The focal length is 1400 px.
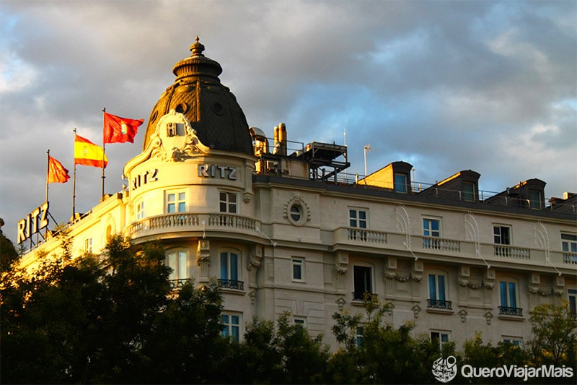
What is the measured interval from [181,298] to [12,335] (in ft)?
32.7

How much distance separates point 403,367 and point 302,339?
5.95m

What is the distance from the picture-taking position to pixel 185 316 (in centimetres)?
7688

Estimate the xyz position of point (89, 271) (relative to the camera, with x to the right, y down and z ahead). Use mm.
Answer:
(-11256, 4494, 79125)

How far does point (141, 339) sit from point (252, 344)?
616 cm

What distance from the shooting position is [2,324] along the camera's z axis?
250 ft

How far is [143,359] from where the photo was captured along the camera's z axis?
2980 inches

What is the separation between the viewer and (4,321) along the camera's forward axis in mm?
76625

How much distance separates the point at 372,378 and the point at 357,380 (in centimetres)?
223

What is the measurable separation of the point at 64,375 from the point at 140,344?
5.58 metres

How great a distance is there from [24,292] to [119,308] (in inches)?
214

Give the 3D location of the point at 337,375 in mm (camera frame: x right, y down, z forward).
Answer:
(2706, 10034, 76500)

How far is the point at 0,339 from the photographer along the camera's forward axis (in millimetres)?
73375

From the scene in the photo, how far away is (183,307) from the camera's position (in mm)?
77750

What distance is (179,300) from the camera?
78500mm

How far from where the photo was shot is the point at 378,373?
7931cm

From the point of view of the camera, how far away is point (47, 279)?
7969 cm

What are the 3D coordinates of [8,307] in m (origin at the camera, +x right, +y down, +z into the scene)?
(-15.50, 6.34, 77.25)
